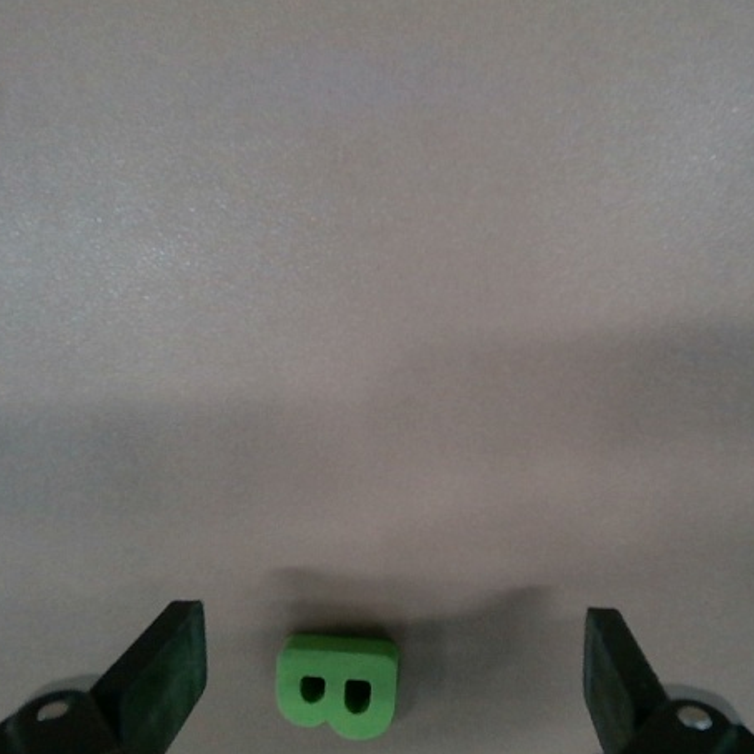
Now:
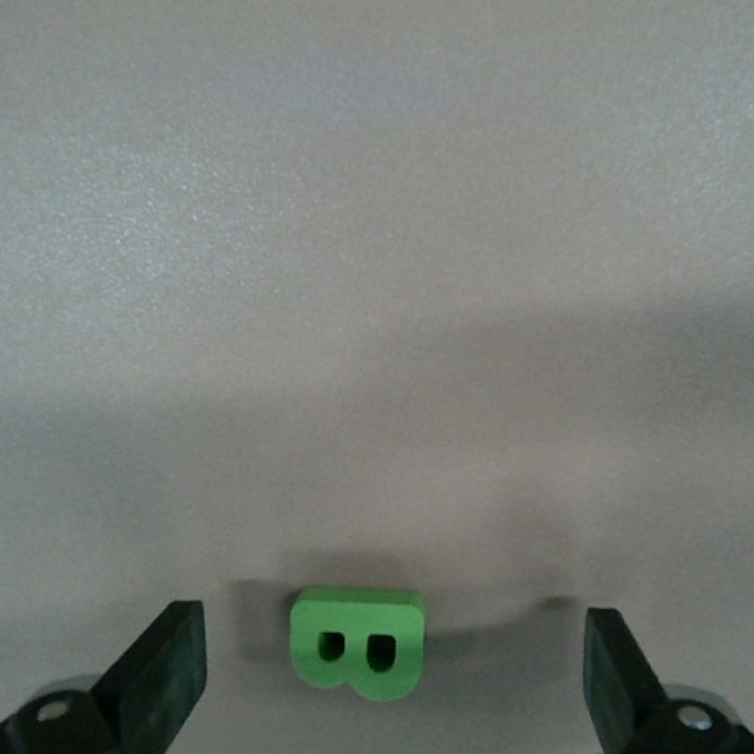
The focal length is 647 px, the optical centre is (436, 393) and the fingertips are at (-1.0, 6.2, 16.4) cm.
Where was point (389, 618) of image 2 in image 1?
[365, 665]
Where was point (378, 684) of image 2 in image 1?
[354, 724]
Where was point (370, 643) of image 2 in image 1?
[347, 687]
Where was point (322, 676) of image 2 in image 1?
[303, 715]
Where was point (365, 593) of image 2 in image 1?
[346, 639]
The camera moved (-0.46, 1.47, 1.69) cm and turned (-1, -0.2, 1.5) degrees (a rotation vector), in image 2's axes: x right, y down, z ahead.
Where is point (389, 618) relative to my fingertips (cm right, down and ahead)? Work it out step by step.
Same point in image 1: (365, 665)
Lens distortion: small
With the camera's turn undone = (365, 665) rotated by (1, 0.2, -1.5) degrees = (375, 653)
Parallax in y = 653 - 618 = 35 px
Pixels from centre = 653 - 393 = 260 px
Depth = (focal length · move down - pixels from centre · move ahead) / parallax = (647 · 1.47 - 260 · 1.69) / 35 = (951.09 - 439.4) / 35 = 511.69 / 35 = 14.6 cm
Right of the camera = (x - centre x) · depth / focal length = (389 - 436) · 14.6 / 647 = -1.1 cm
Down from the camera = (y - centre y) · depth / focal length = (618 - 393) · 14.6 / 647 = 5.1 cm
From the fingertips = (right, down, depth) - fingertips = (-1.1, 5.1, 14.6) - (-1.0, 6.2, 16.4) = (-0.1, -1.1, -1.8) cm
Would the fingertips close on that exact spot? maybe
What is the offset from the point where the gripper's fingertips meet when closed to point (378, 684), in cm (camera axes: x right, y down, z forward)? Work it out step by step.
Same point in image 1: (354, 724)
Lens distortion: small
With the camera's turn undone = (354, 724) rotated by (1, 0.2, -1.5) degrees = (365, 712)
Parallax in y = 712 - 684 = 28 px
Pixels from centre = 712 - 393 = 319 px
Depth = (focal length · move down - pixels from centre · move ahead) / parallax = (647 · 1.47 - 319 · 1.69) / 28 = (951.09 - 539.11) / 28 = 411.98 / 28 = 14.7 cm
Right of the camera = (x - centre x) · depth / focal length = (378 - 436) · 14.7 / 647 = -1.3 cm
Down from the camera = (y - centre y) · depth / focal length = (684 - 393) · 14.7 / 647 = 6.6 cm
From the fingertips = (right, down, depth) - fingertips = (-1.3, 6.6, 14.7) - (-1.0, 6.2, 16.4) = (-0.3, 0.4, -1.7) cm
Would the fingertips close on that exact spot? yes
